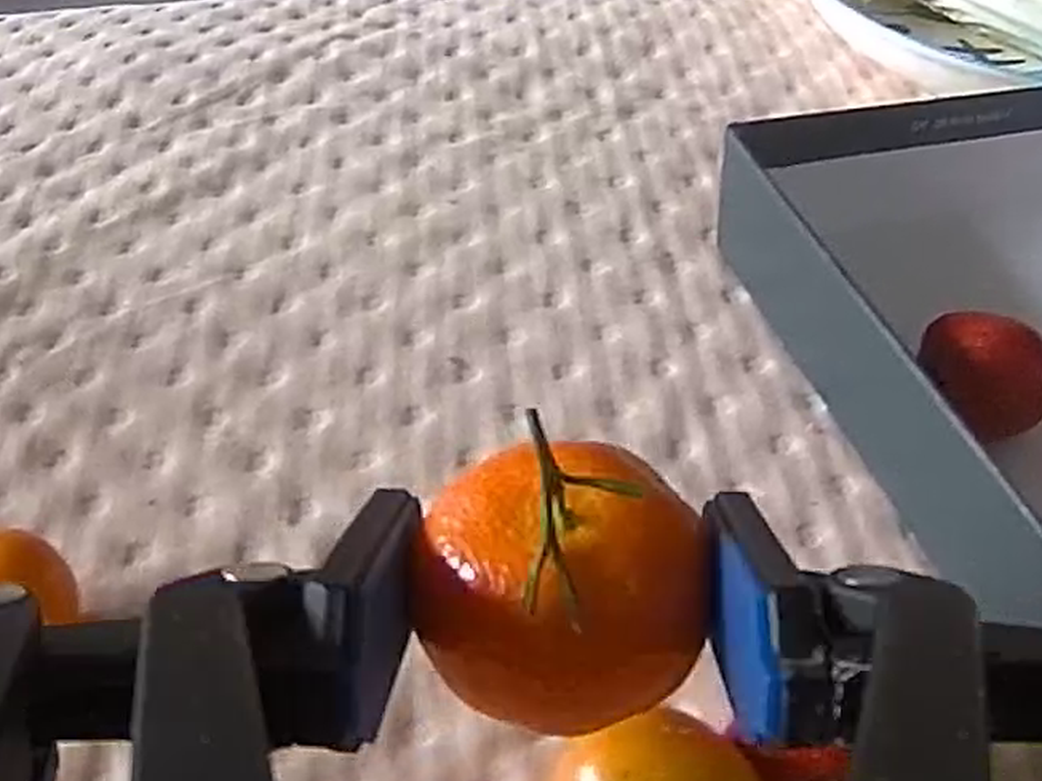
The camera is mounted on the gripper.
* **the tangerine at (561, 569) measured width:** 35 mm
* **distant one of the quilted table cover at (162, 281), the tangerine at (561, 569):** the quilted table cover
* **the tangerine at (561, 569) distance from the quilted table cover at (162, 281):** 237 mm
